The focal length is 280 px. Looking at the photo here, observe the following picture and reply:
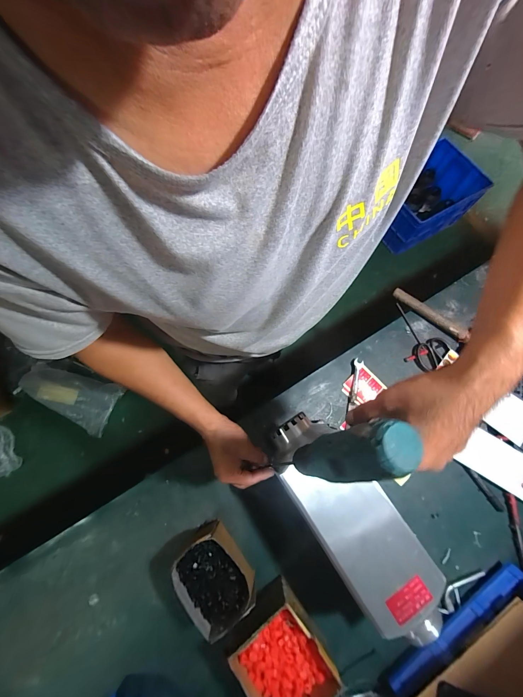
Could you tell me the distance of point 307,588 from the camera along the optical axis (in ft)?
1.873

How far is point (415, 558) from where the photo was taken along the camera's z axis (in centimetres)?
43.3

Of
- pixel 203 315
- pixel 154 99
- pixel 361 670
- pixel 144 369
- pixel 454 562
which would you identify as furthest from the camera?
pixel 454 562

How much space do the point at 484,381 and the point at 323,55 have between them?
0.251 meters

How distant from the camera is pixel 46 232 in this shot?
166 millimetres

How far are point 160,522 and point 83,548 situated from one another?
0.550ft

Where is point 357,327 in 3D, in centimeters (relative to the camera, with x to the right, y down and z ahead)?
(54.0, -11.7, 155.4)

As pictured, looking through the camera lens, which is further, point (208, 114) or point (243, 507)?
point (243, 507)

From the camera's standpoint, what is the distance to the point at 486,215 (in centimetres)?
176.1

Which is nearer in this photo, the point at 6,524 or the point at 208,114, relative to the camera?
the point at 208,114

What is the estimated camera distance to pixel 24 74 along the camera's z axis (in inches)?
4.67

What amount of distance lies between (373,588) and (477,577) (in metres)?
0.365

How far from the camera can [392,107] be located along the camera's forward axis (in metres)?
0.176

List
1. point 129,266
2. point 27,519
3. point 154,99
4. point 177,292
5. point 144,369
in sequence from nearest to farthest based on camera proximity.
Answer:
point 154,99 < point 129,266 < point 177,292 < point 144,369 < point 27,519

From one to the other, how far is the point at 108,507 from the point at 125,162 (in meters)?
0.714

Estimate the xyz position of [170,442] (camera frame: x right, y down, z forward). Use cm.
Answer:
(-44.4, 45.8, 133.9)

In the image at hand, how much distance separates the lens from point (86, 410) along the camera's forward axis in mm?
1315

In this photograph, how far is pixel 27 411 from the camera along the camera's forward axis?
4.615 feet

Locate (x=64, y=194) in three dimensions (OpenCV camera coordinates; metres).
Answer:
(-0.112, -0.088, 0.157)

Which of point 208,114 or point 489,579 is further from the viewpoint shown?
point 489,579

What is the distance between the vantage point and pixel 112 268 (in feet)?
0.666

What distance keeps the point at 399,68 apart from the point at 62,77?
0.593 ft

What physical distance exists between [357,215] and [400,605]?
0.542 metres
